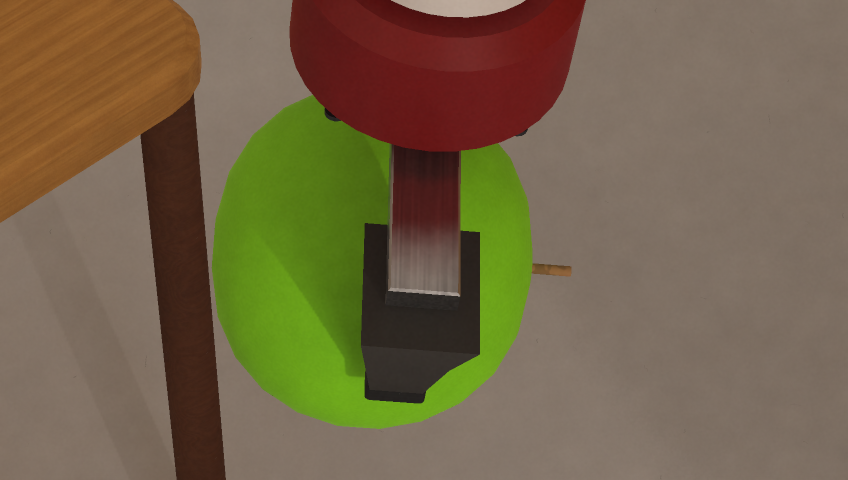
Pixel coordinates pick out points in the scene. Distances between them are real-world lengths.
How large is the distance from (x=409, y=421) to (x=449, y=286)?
0.301 feet

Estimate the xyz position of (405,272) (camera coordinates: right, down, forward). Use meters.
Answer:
(-0.004, 0.007, 0.523)

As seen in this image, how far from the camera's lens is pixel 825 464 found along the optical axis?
164.0 cm

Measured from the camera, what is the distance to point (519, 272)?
1.960 ft

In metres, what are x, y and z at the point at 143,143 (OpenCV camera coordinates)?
(-0.138, -0.048, 1.265)

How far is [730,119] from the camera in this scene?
1862mm

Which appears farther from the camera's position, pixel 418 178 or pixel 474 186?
pixel 474 186

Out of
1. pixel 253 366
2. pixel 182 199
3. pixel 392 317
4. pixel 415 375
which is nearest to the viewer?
pixel 392 317

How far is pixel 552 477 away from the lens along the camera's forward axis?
1632mm

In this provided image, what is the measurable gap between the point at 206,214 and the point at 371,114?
126.9 centimetres

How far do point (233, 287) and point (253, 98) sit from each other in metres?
1.29

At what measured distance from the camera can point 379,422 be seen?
0.60m

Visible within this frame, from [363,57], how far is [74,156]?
68.8 centimetres

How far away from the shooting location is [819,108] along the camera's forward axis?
6.138 ft

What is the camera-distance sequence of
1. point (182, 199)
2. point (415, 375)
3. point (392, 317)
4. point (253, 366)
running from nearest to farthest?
1. point (392, 317)
2. point (415, 375)
3. point (253, 366)
4. point (182, 199)

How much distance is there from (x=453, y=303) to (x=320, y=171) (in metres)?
0.07

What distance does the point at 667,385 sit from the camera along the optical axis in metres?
1.69

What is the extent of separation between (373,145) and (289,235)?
0.03 meters

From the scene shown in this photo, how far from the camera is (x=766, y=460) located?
1643 millimetres

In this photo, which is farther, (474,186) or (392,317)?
(474,186)

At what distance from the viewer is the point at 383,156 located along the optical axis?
58.3cm

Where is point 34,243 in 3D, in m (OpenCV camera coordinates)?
(-0.269, 0.002, 1.774)

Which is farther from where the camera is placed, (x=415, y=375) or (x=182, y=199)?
(x=182, y=199)
